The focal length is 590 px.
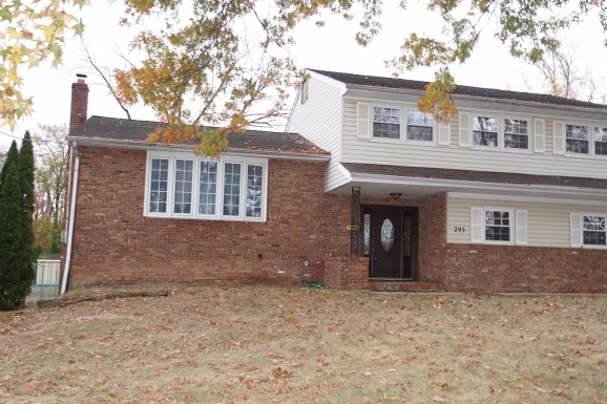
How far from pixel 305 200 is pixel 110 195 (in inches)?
196

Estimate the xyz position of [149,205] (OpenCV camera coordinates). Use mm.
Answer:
(-3885, 86, 15432)

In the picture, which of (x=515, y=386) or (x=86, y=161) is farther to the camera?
(x=86, y=161)

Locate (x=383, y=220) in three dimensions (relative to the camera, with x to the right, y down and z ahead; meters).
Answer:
(2.41, 0.57, 17.61)

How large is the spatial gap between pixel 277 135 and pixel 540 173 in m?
8.09

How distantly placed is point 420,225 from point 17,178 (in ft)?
35.5

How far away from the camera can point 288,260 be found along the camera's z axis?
16127 mm

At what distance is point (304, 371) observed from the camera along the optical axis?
7.42 meters

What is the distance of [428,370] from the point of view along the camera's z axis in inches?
291

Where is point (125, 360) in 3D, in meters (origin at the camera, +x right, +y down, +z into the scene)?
(-2.44, 2.18, 8.33)

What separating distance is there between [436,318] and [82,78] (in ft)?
42.1

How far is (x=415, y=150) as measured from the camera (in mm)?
16375

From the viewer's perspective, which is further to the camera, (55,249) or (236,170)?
(55,249)

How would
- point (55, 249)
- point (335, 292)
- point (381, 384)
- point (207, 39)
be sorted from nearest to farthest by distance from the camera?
point (381, 384), point (207, 39), point (335, 292), point (55, 249)

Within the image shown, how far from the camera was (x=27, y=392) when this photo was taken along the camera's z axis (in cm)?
698

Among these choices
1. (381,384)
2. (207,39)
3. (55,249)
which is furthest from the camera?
(55,249)

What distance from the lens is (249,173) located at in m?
16.2

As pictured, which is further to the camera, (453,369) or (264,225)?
(264,225)

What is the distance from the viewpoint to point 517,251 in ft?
53.6

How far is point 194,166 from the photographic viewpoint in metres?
15.8

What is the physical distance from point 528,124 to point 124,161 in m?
11.3

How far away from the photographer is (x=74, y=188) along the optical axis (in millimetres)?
15189

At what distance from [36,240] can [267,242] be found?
1090 inches
